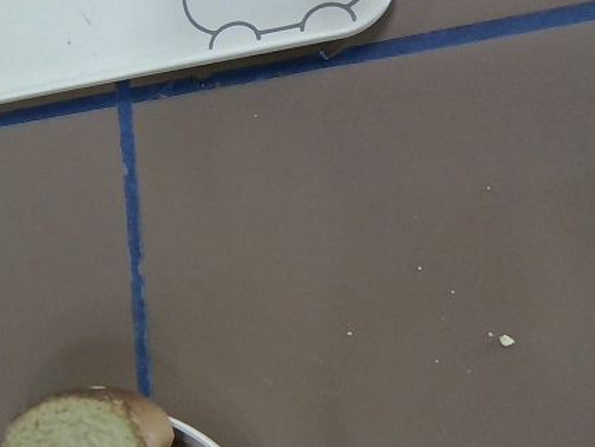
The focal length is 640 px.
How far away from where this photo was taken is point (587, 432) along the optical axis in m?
0.316

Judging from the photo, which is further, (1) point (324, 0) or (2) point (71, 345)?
(2) point (71, 345)

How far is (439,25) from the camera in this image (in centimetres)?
33.6

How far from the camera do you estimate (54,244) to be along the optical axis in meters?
0.408

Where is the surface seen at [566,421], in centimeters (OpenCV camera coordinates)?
(13.4, 9.9, 31.9)

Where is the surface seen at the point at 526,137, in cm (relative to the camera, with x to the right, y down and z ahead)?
(11.8, -4.4, 32.3)

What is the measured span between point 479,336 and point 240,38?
0.213 metres

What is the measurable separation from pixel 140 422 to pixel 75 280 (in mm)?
116

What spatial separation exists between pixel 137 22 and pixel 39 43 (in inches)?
2.78

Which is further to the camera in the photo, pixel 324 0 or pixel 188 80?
pixel 188 80

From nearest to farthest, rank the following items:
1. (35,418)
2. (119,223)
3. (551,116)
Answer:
(551,116), (35,418), (119,223)

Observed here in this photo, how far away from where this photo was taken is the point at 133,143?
0.391 metres

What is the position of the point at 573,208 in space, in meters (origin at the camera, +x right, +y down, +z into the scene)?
(0.139, -0.008, 0.316)

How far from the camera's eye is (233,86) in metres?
0.371

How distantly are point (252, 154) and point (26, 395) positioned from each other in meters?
0.209

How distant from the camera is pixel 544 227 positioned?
0.321 metres

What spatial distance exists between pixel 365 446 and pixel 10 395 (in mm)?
228

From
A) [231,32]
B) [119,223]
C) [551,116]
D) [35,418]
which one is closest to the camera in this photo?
[551,116]

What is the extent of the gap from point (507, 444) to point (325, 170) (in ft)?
0.560

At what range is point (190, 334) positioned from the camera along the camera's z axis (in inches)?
14.94

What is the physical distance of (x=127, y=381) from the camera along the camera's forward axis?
39.2 cm

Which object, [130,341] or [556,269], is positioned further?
[130,341]

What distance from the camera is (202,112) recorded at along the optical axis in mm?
377
